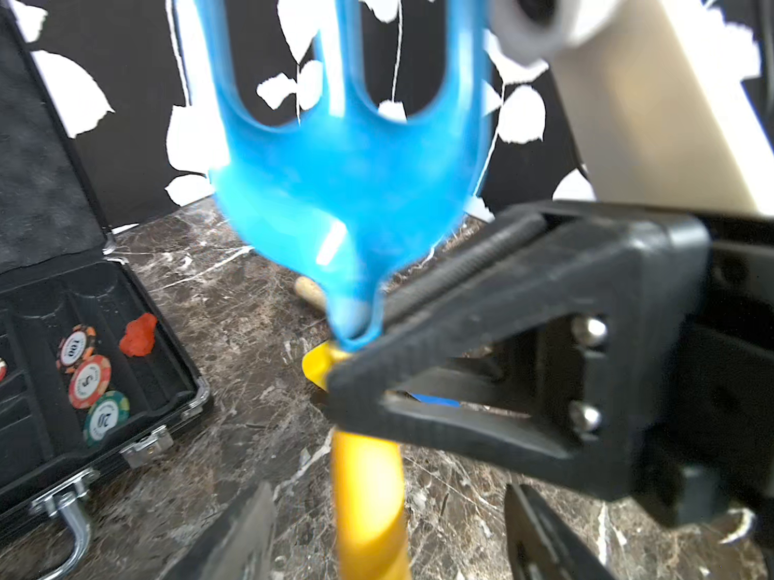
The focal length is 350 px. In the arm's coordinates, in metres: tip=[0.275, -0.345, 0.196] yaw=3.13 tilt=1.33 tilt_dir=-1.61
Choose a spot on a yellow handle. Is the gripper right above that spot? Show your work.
Yellow handle: pixel (369, 512)
Spot straight below the gripper: (386, 504)
Gap right in the picture ≈ -0.004 m
Gap up in the picture ≈ -0.001 m
Picture right, in the arm's axes = (cos(yaw), sin(yaw)) = (cos(3.13), sin(3.13)) = (-1.000, 0.012)
Picture up, in the arm's axes = (-sin(yaw), cos(yaw)) = (-0.012, -1.000)
Move = gap right × picture right + gap up × picture up = -0.004 × (-1.000, 0.012) + (-0.001) × (-0.012, -1.000) = (0.004, 0.001) m
Goal = tip + move = (0.275, -0.345) + (0.004, 0.001) = (0.279, -0.344) m
Length of the move = √(0.004² + 0.001²) = 0.004 m
Lined up (within 0.02 m)? 0.004 < 0.02, so yes
